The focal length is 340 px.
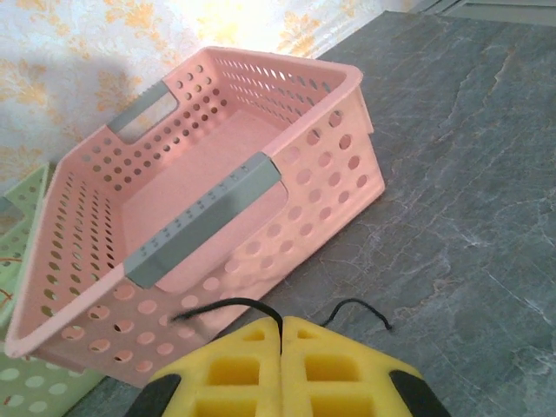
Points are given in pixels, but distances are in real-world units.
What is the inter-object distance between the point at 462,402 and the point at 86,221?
1.009 feet

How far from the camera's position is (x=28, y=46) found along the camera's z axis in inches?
13.40

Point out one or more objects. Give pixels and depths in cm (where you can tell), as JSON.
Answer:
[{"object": "pink basket", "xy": [217, 195], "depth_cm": 14.8}, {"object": "thin black cable", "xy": [228, 302]}]

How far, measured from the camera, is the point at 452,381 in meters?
0.133

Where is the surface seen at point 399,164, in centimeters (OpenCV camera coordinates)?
(7.9, -2.8, 22.8)

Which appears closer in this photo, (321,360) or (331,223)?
(321,360)

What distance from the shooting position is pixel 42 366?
19.6cm

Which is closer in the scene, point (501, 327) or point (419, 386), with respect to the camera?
point (419, 386)

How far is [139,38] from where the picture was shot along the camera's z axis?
1.200 ft

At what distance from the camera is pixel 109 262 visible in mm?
280

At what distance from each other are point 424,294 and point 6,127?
444 millimetres

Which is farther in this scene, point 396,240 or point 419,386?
point 396,240

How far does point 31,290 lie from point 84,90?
0.273 m

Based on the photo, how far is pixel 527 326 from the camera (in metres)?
0.133

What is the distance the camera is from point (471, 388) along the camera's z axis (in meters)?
0.128

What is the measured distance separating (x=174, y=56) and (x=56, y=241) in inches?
9.72

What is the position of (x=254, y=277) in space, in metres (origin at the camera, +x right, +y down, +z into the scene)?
(-0.015, 0.041, 0.192)

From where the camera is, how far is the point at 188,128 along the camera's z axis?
1.336ft
